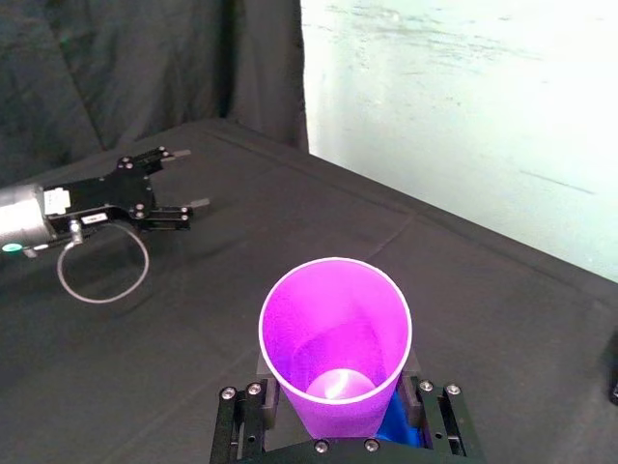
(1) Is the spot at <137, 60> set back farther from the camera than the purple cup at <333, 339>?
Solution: Yes.
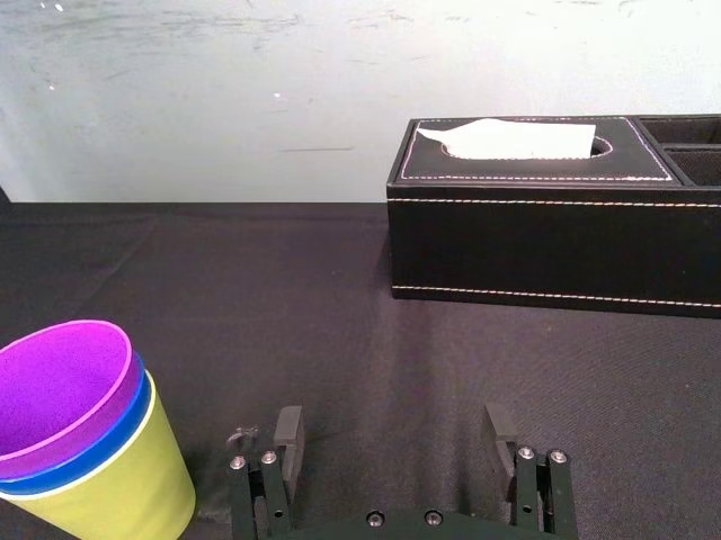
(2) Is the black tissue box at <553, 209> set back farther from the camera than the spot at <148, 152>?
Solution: No.
